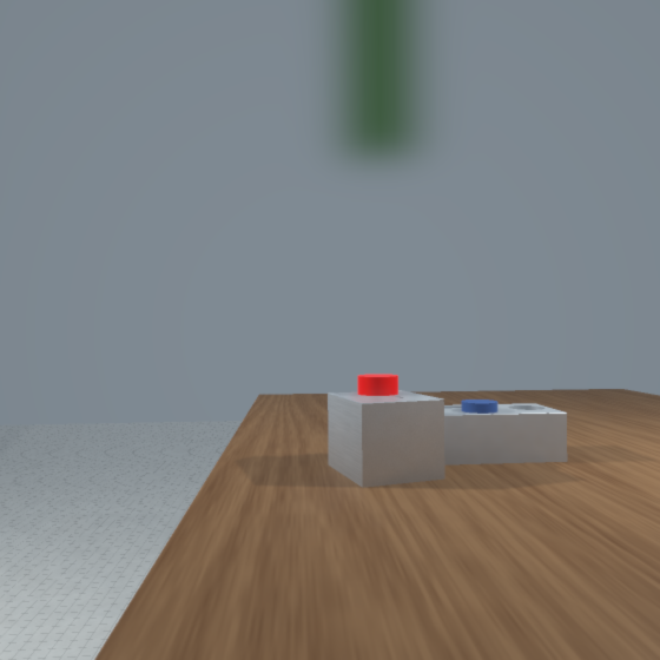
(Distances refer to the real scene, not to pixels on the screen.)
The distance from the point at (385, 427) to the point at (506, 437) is 16.3 centimetres.
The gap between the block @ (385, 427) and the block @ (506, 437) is 1.4 centimetres.
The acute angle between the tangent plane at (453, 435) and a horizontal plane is 90°.
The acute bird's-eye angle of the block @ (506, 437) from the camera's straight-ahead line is 86°.
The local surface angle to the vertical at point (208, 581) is 90°.
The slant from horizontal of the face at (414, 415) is 90°.
